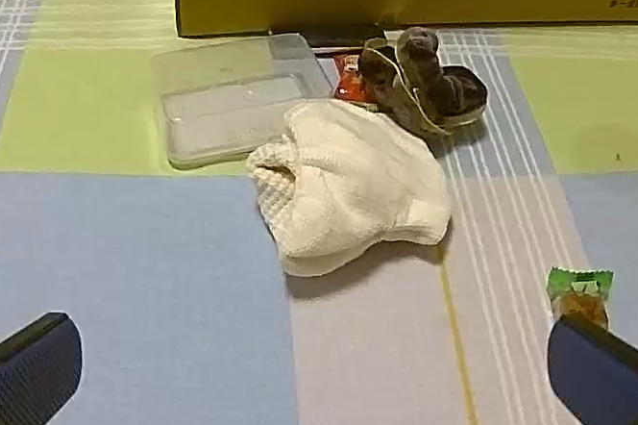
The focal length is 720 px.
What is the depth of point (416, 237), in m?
0.310
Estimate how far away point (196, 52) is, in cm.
40.3
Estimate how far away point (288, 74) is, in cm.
39.1
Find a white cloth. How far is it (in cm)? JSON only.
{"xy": [343, 184], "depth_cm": 29.0}
